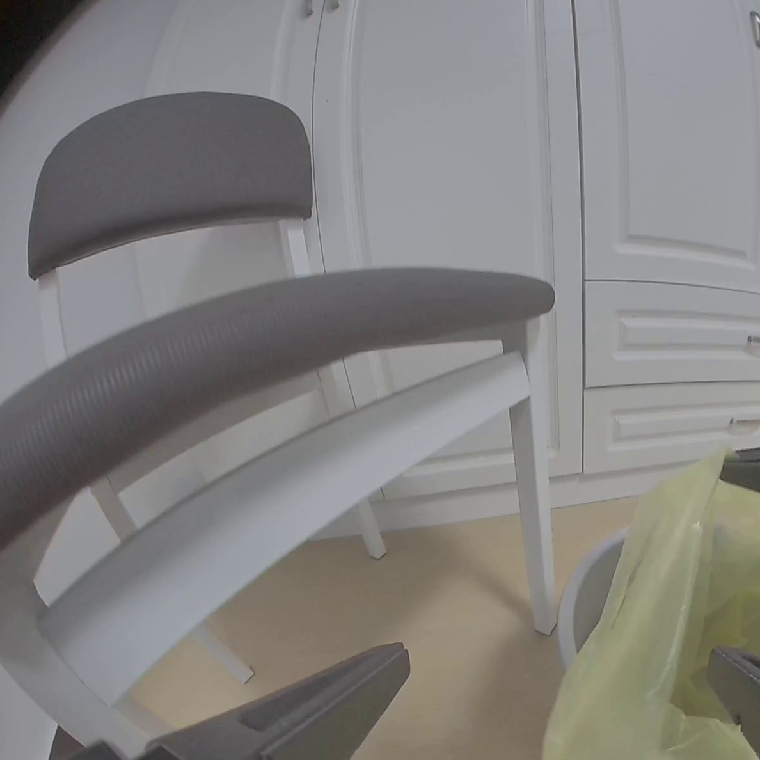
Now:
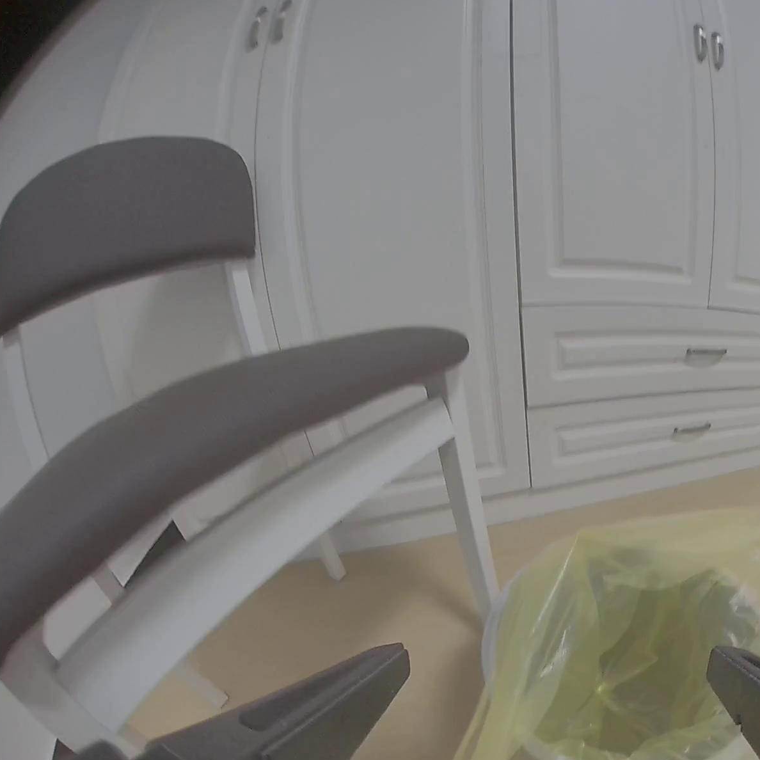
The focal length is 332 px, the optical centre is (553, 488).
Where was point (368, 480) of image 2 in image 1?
[442, 427]
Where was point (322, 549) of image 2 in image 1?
[363, 523]
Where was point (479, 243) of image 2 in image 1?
[543, 215]
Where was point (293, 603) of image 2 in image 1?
[329, 579]
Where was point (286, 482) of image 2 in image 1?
[352, 414]
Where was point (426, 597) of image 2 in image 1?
[469, 579]
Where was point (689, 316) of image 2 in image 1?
[751, 302]
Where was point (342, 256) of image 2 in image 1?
[401, 222]
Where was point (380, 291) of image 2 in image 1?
[439, 259]
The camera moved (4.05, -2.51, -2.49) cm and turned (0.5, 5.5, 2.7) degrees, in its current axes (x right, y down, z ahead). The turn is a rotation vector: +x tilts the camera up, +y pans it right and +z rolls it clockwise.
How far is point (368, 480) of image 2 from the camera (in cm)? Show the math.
In image 1: (442, 427)
Lens distortion: too large to triangulate
Estimated depth ≈ 20.5 cm
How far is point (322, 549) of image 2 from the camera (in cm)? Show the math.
In image 1: (363, 523)
Lens distortion: too large to triangulate
Estimated depth ≈ 53.9 cm
